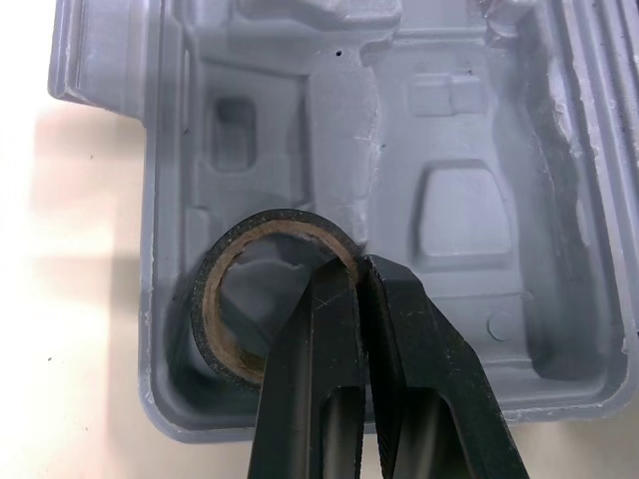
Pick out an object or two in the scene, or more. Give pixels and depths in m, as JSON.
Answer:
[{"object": "tape roll", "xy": [265, 221], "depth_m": 0.094}, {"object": "tool case", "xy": [459, 210], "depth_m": 0.110}]

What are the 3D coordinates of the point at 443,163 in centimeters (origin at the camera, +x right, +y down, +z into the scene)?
(3.6, -2.2, 11.3)

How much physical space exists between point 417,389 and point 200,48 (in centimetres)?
10.9

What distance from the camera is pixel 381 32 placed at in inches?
4.72

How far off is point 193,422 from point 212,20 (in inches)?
4.37

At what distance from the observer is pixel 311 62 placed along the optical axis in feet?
0.382

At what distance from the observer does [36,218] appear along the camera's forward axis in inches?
4.49

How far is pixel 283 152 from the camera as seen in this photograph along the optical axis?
11.1 cm

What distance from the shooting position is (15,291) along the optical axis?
0.362 feet

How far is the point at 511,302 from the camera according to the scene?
0.106 metres

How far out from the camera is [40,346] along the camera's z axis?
0.107 m

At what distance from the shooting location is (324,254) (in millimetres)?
102

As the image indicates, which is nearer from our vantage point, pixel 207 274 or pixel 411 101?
pixel 207 274

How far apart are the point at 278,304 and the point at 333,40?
8.0 centimetres

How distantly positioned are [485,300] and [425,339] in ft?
0.163

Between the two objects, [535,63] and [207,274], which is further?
[535,63]

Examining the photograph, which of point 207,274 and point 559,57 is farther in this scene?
point 559,57

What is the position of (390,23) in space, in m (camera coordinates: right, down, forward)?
(0.022, -0.066, 0.121)
